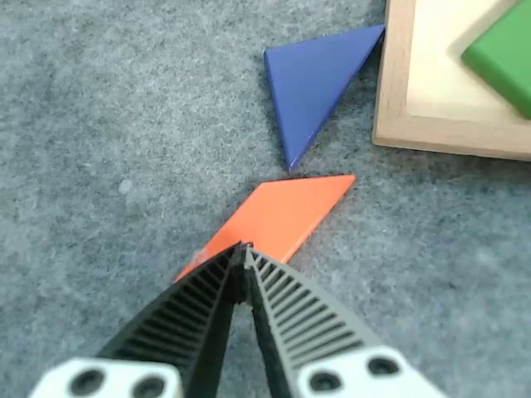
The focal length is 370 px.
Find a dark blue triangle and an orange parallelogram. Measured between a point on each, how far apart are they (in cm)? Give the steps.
Dark blue triangle: at (319, 79), depth ≈ 13.9 cm
Orange parallelogram: at (282, 215), depth ≈ 13.2 cm
Gap across the image ≈ 5.2 cm
Depth gap = 13.9 − 13.2 = 0.7 cm
Distance = √(gap across the image² + depth gap²) = √(5.2² + 0.7²) = 5.2 cm
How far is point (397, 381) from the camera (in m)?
0.07
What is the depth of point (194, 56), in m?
0.15
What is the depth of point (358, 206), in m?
0.14
